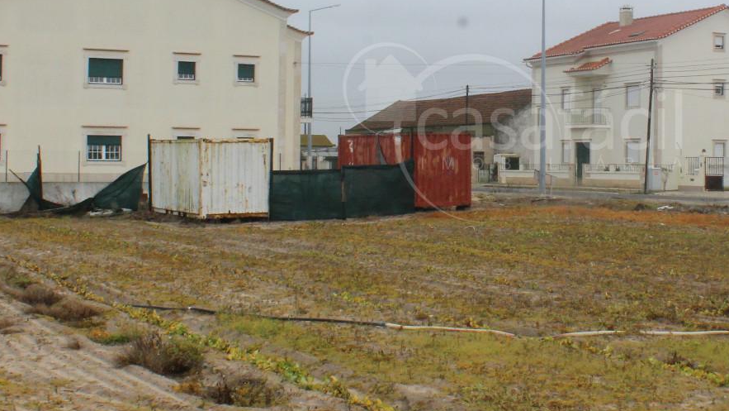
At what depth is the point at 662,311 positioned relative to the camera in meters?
11.4

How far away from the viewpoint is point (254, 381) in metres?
8.15

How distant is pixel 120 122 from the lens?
131ft

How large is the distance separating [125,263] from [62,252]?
2.60m

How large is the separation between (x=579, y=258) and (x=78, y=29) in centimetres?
2669

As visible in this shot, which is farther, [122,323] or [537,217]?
[537,217]

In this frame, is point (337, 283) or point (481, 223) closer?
point (337, 283)

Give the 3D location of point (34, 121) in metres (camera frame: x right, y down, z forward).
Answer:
(-11.07, -2.88, 38.78)

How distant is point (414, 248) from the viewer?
20252mm

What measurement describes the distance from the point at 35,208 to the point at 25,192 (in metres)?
1.00

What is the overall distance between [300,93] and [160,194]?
799 inches

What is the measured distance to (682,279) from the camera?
14.4 meters

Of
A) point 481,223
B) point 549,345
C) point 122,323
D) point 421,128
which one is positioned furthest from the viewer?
point 421,128

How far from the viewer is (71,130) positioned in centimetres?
3938

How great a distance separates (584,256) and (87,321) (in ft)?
29.8

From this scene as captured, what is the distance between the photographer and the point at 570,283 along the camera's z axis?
14.1 meters

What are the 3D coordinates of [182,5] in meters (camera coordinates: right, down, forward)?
(-6.64, -7.37, 41.03)

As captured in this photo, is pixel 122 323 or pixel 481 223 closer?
pixel 122 323

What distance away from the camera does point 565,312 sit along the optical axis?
11512 millimetres

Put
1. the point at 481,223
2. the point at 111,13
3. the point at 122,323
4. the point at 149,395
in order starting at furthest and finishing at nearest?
the point at 111,13 → the point at 481,223 → the point at 122,323 → the point at 149,395

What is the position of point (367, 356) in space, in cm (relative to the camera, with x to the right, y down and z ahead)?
(4, 124, 922)

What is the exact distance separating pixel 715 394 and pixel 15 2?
35091 mm

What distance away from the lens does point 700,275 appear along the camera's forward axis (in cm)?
1497
